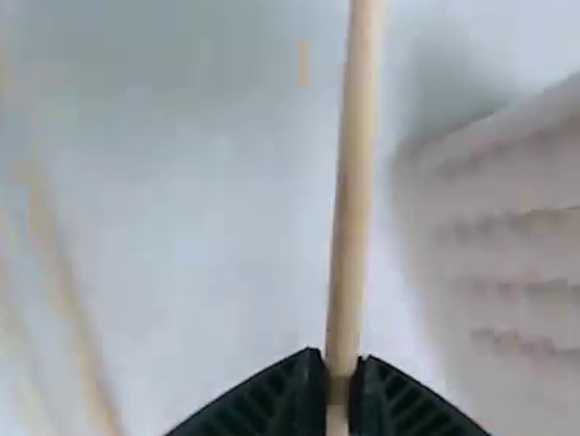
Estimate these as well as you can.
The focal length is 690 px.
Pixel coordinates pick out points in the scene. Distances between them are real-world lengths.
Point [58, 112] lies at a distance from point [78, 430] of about 0.088 meters.
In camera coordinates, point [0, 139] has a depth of 0.193 meters.
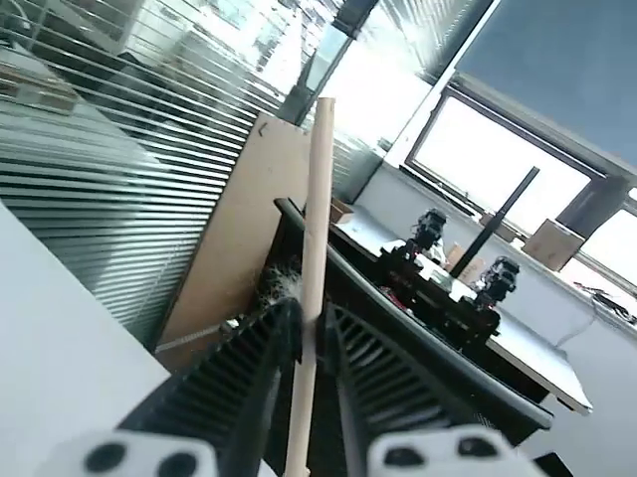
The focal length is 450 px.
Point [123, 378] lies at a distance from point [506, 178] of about 1.844 meters.
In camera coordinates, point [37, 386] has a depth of 0.408 meters.
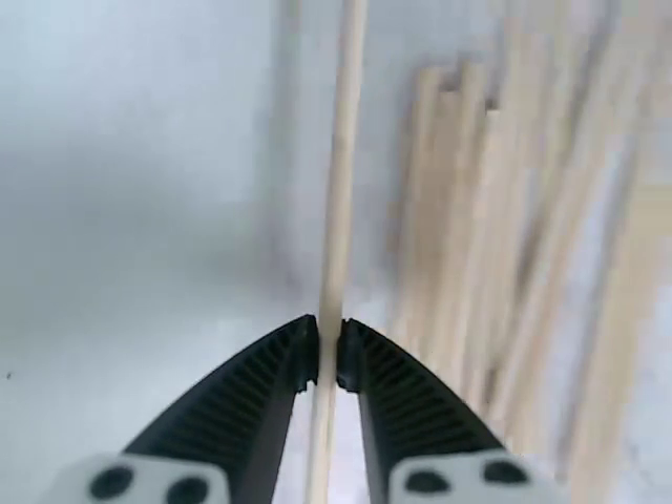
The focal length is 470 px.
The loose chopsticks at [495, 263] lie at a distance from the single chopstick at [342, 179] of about 0.056 meters.
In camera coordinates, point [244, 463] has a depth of 0.081 meters.
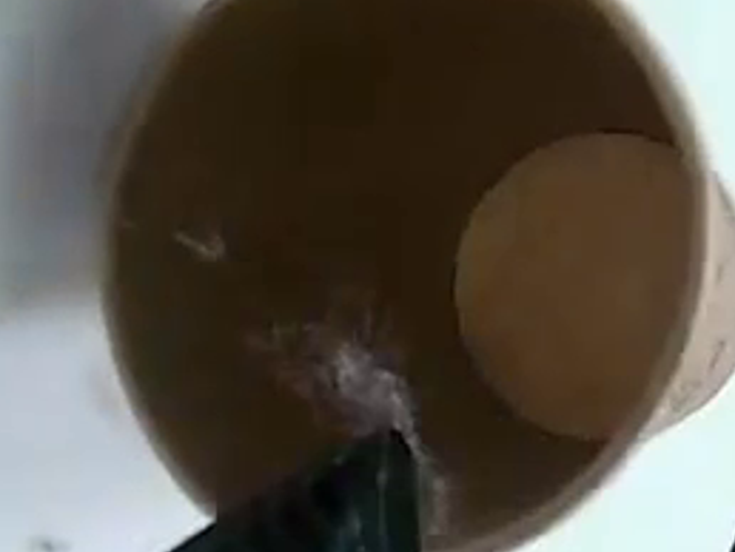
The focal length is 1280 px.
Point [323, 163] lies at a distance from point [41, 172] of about 0.035 meters.
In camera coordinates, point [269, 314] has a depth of 0.156 meters.
